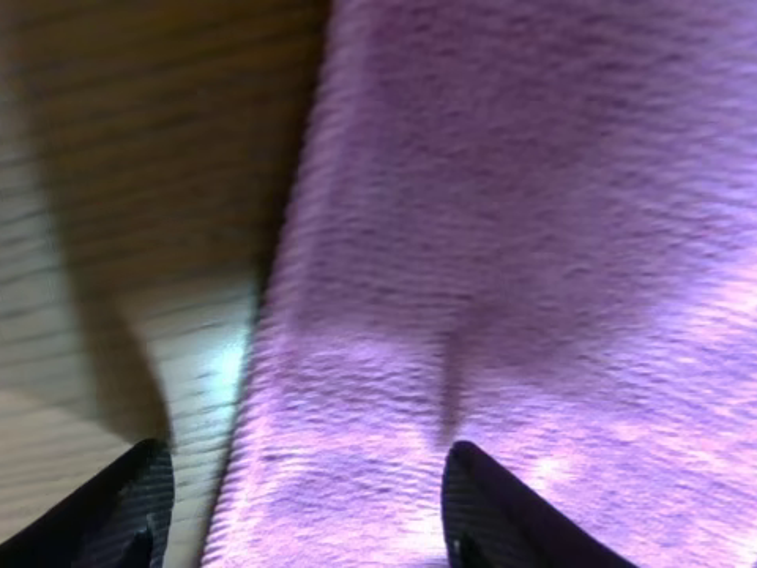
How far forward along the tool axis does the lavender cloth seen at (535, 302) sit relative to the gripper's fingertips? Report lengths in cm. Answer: That'd be 0.8 cm.
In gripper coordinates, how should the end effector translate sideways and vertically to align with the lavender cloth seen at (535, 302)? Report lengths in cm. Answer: Move the gripper 4.1 cm to the right and 3.0 cm up.
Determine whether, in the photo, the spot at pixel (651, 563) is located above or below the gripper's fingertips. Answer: The spot at pixel (651, 563) appears below the gripper's fingertips in the photo.
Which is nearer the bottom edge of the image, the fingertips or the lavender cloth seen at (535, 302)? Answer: The fingertips are closer to the bottom edge than the lavender cloth seen at (535, 302).
